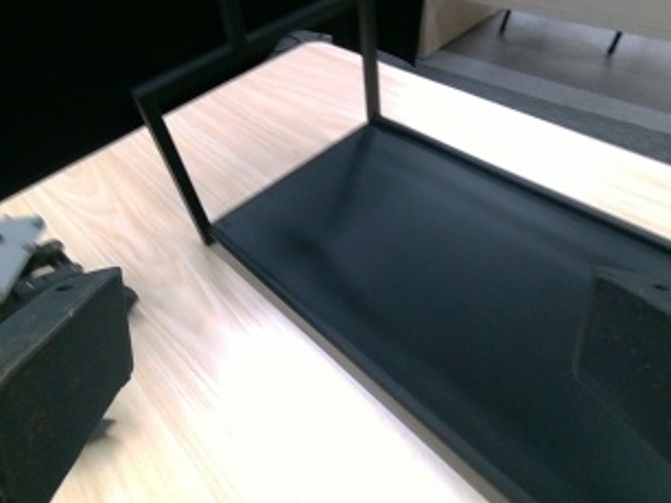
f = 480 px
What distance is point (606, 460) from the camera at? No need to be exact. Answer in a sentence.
Point (606, 460) sits about 231 mm away.
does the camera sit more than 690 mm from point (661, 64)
yep
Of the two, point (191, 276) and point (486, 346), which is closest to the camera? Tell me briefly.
point (486, 346)
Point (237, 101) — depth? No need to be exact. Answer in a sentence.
It's roughly 504 mm from the lens.
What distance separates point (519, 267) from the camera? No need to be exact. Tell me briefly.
Maybe 313 mm.
